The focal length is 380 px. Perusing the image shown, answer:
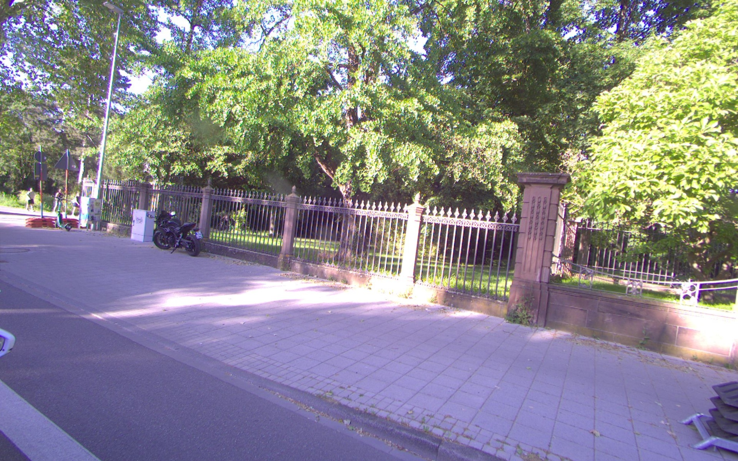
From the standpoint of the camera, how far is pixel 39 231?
13648mm

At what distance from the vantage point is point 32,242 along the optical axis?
1091 centimetres

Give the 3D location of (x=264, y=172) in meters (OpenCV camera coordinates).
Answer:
(-7.73, -4.82, 27.66)

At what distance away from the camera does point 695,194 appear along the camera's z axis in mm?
4907

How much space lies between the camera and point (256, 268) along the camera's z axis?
10037mm

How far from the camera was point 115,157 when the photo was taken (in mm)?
16151

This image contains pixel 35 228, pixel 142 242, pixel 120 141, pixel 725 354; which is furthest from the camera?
pixel 120 141

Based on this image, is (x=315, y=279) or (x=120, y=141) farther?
(x=120, y=141)

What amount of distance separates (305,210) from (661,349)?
26.4ft

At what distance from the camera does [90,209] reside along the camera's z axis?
15.0 metres

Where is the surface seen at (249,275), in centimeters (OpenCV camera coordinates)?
(-290, 80, 909)

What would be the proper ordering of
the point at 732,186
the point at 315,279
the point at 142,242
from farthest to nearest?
the point at 142,242 → the point at 315,279 → the point at 732,186

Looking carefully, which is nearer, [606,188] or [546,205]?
[606,188]

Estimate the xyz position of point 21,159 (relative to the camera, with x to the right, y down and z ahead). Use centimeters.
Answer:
(-6874, -1548, 7465)

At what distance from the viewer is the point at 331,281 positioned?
30.9ft

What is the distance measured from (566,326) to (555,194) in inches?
90.7

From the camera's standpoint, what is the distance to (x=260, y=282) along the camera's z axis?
27.9 feet

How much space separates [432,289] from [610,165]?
12.8ft

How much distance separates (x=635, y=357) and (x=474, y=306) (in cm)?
276

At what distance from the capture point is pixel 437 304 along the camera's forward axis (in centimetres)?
805

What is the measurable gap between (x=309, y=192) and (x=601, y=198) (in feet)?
92.2

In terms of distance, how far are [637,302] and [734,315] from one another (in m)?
1.20

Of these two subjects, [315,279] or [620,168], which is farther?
[315,279]
